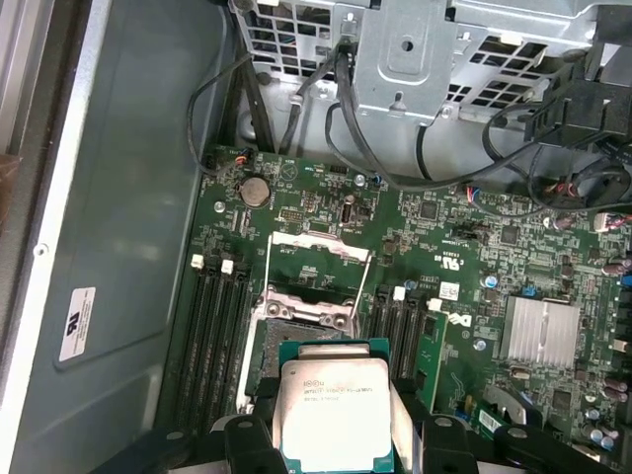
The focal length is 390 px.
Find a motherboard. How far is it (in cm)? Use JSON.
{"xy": [497, 311], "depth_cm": 26.9}
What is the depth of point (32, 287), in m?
0.126
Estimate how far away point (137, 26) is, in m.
0.167
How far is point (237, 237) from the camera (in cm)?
27.6
